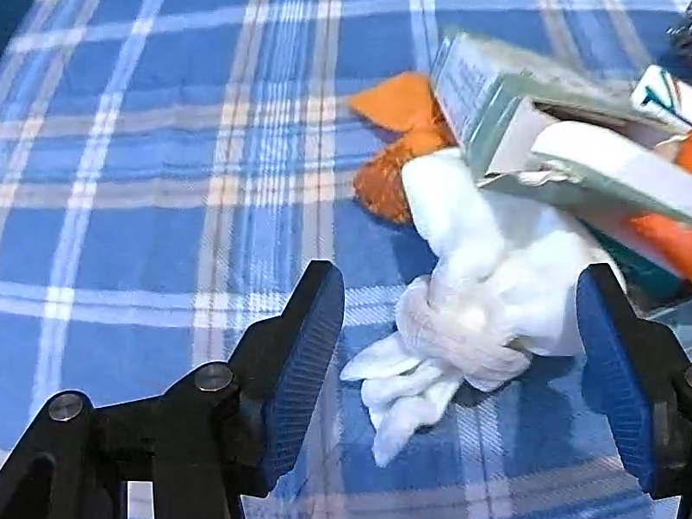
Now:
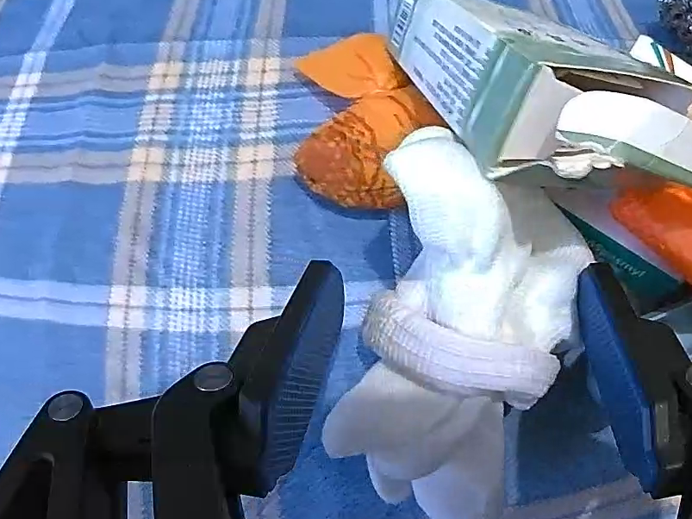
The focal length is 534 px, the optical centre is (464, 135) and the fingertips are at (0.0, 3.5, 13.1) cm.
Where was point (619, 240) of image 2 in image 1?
[626, 244]
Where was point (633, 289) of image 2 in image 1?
[641, 287]
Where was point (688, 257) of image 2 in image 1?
[685, 256]
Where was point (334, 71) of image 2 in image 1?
[384, 107]
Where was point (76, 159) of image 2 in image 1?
[157, 188]
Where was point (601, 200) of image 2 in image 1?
[612, 211]
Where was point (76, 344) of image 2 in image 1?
[164, 343]
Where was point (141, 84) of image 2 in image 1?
[213, 121]
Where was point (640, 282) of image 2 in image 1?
[648, 280]
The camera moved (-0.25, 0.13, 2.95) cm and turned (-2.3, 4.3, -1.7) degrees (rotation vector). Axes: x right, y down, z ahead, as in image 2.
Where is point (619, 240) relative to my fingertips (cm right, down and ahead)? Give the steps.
In image 1: (626, 244)
Lens distortion: too large to triangulate
Depth by eye: about 13.4 cm
Right of the camera: about 4.1 cm
Down from the camera: about 2.7 cm
Offset = (right, down, depth) - fingertips = (4.1, 2.7, 13.4) - (0.0, 3.5, 13.1) = (4.1, -0.8, 0.3) cm
Between the fingers? maybe
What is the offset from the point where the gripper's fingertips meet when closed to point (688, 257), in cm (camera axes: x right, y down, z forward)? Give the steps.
In image 1: (685, 256)
Lens distortion: large, but it has little effect on this depth
Without the rotation = (685, 256) rotated by (2.3, -4.3, 1.7) degrees = (635, 236)
Disparity in x = 635 - 688 = -53 px
Pixels from centre = 635 - 464 = 171 px
Depth = (focal length * move right - pixels from centre * move ahead) / disparity = (534 * (-0.25) - 171 * 2.95) / (-53) = (-133.5 - 504.45) / (-53) = -637.95 / (-53) = 12.0 cm
Right of the camera: about 5.5 cm
Down from the camera: about 3.0 cm
Offset = (right, down, depth) - fingertips = (5.5, 3.0, 12.0) - (0.0, 3.5, 13.1) = (5.5, -0.5, -1.1) cm
Between the fingers? no
